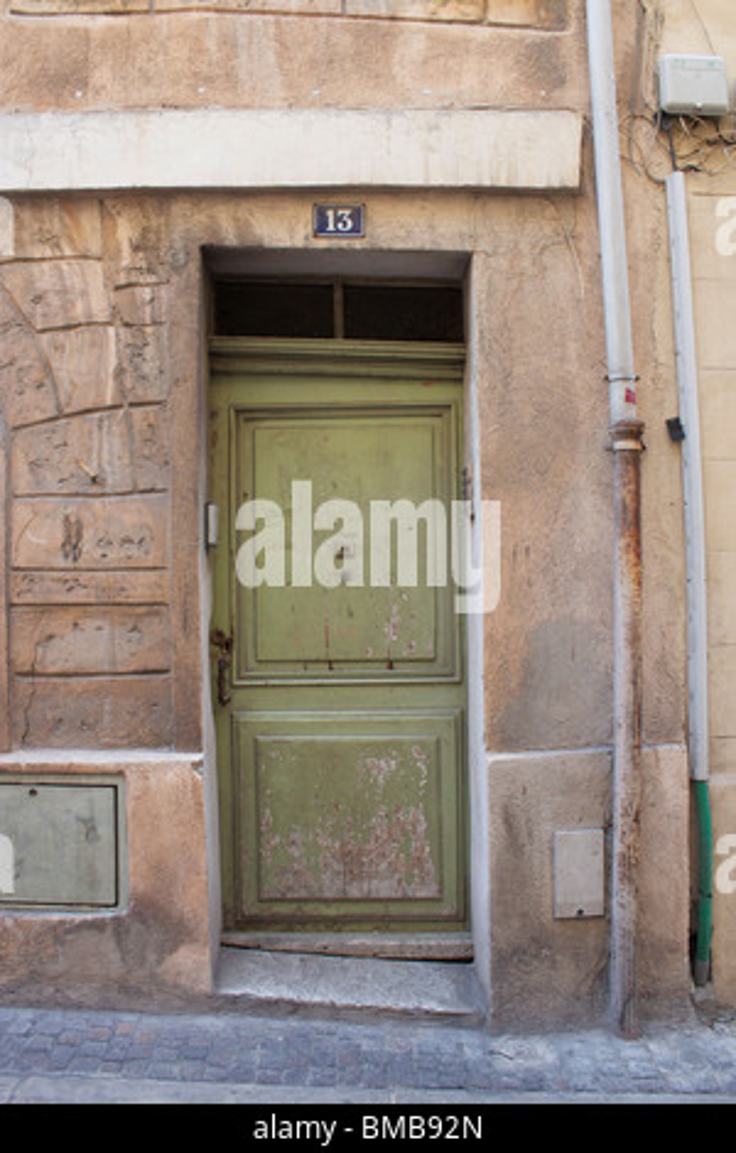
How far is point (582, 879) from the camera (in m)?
3.479
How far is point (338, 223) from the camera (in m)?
3.531
